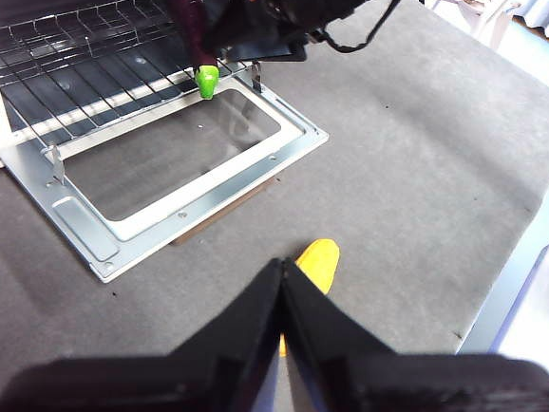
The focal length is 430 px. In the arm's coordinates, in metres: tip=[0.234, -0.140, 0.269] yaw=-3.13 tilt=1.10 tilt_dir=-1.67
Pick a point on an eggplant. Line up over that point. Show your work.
Eggplant: pixel (183, 0)
Spot straight below the gripper: below the image
Error right in the image ≈ -0.081 m
Error up in the image ≈ 0.384 m
Image right, in the arm's axes = (cos(yaw), sin(yaw)) = (cos(-3.13), sin(-3.13)) = (-1.000, -0.012)
Image up, in the arm's axes = (-sin(yaw), cos(yaw)) = (0.012, -1.000)
Move = error right × image right + error up × image up = -0.081 × (-1.000, -0.012) + 0.384 × (0.012, -1.000) = (0.086, -0.383) m
Target = tip + move = (0.234, -0.140) + (0.086, -0.383) = (0.320, -0.523) m
Distance to move = √(0.086² + (-0.383)²) = 0.393 m
Lined up to begin with (within 0.02 m)? 0.393 ≥ 0.02, so no
